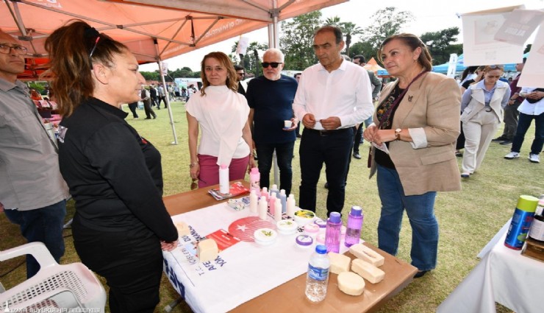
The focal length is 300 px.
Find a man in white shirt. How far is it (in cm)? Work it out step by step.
Location: (329, 117)
Edge pixels: (328, 214), (337, 27)
Size in the image = sqrt((337 - 328)^2 + (214 - 27)^2) = 187 px
Actual size ≈ 152.0 cm
Distance from the camera = focal length * actual size / size in the image = 300 * 152.0 / 187 = 243.9 cm
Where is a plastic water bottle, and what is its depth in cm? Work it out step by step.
Location: (317, 275)
Edge pixels: (315, 301), (321, 244)
Size in the image = sqrt((321 - 315)^2 + (301 - 244)^2) = 57 px
Actual size ≈ 21.8 cm
Distance from the camera = focal length * actual size / size in the image = 300 * 21.8 / 57 = 114.7 cm
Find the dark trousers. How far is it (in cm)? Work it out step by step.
Location: (334, 166)
Edge pixels: (315, 210), (328, 131)
Size in the image = sqrt((328 - 315)^2 + (210 - 131)^2) = 80 px
Actual size ≈ 68.3 cm
Distance from the camera = focal length * actual size / size in the image = 300 * 68.3 / 80 = 256.1 cm
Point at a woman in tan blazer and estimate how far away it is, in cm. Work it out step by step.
Location: (412, 146)
Edge pixels: (414, 36), (417, 277)
Size in the image = sqrt((417 - 414)^2 + (277 - 36)^2) = 241 px
Actual size ≈ 141.4 cm
Distance from the camera = focal length * actual size / size in the image = 300 * 141.4 / 241 = 176.0 cm
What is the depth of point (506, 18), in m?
1.42
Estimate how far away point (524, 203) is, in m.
1.26
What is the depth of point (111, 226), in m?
1.19
